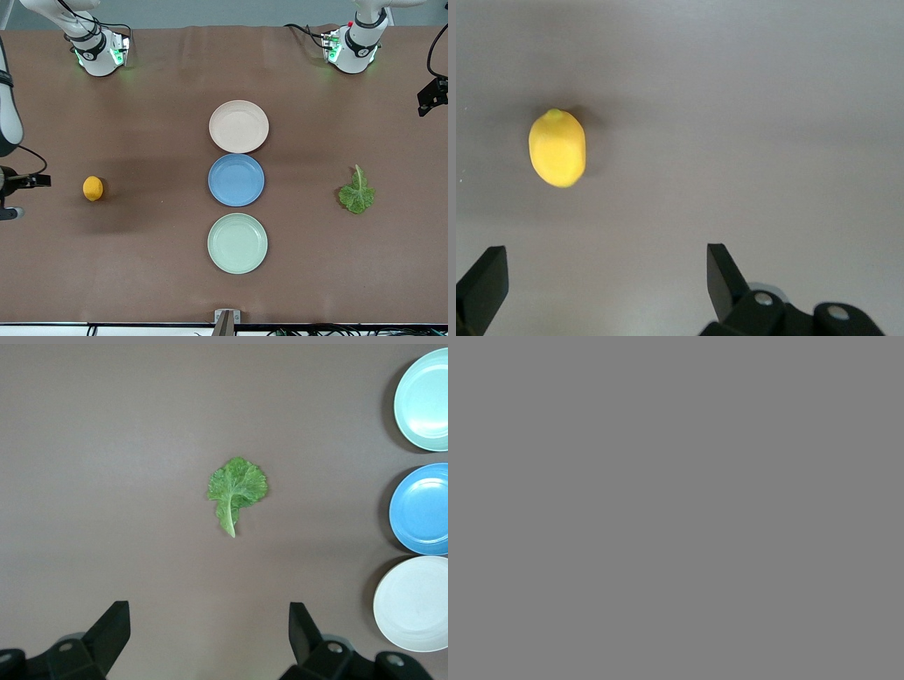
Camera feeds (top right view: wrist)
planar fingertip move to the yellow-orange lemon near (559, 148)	Left: 6.2 centimetres and up: 1.5 centimetres.
